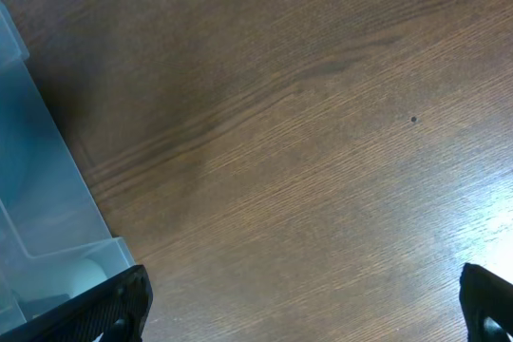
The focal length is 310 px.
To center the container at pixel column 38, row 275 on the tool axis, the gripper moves 198 millimetres to the left and 98 millimetres down.
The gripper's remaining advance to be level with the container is 104 millimetres.
